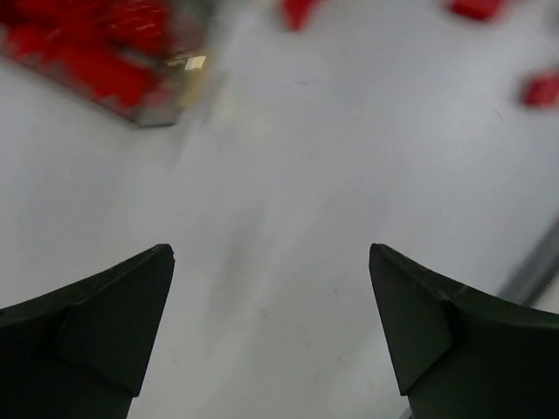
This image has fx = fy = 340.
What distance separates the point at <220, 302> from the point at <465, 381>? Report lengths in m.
It's about 0.241 metres.
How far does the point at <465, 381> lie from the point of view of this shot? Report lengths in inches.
Around 2.8 inches.
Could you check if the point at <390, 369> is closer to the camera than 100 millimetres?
No
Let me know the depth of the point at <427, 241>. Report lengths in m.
Close to 0.267 metres.
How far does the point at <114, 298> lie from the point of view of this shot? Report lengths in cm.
9.9 centimetres from the camera.
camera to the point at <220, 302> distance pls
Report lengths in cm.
Approximately 29.1 centimetres.
